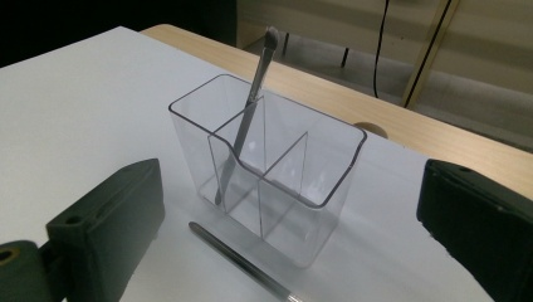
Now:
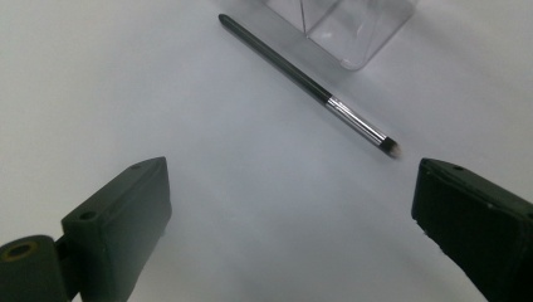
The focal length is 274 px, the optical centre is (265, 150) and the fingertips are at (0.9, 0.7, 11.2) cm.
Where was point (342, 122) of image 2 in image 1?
out of view
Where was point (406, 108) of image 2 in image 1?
[353, 300]
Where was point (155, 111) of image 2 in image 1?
out of view
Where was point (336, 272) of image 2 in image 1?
out of view
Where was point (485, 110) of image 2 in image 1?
[410, 297]
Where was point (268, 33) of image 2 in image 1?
[231, 237]
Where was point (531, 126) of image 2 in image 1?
out of view
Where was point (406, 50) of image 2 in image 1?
[340, 250]
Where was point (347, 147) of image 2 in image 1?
out of view
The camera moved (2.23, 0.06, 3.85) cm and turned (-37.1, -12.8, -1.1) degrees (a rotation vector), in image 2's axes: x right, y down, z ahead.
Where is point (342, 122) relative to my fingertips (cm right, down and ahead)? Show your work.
Match in image 1: out of view, so can't triangulate
Estimated depth ≈ 17.1 cm
Right of the camera = (x − centre x) × depth ÷ focal length = (342 − 265) × 17.1 ÷ 274 = 4.8 cm
Down from the camera = (y − centre y) × depth ÷ focal length = (122 − 150) × 17.1 ÷ 274 = -1.7 cm
From the fingertips = (right, down, depth) − fingertips = (4.8, -1.7, 17.1) − (0.9, 0.7, 11.2) = (3.9, -2.4, 5.9) cm
Between the fingers? no
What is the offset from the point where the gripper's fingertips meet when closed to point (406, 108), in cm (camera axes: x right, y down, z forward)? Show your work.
Match in image 1: (353, 300)
Lens distortion: small
With the camera's turn undone = (353, 300) rotated by (37.1, 12.8, 1.1) degrees = (411, 115)
Parallax in y = 115 − 108 = 7 px, too small to triangulate
Estimated depth ≈ 16.4 cm
Right of the camera = (x − centre x) × depth ÷ focal length = (406 − 265) × 16.4 ÷ 274 = 8.4 cm
Down from the camera = (y − centre y) × depth ÷ focal length = (108 − 150) × 16.4 ÷ 274 = -2.5 cm
From the fingertips = (right, down, depth) − fingertips = (8.4, -2.5, 16.4) − (0.9, 0.7, 11.2) = (7.5, -3.2, 5.2) cm
Between the fingers? no
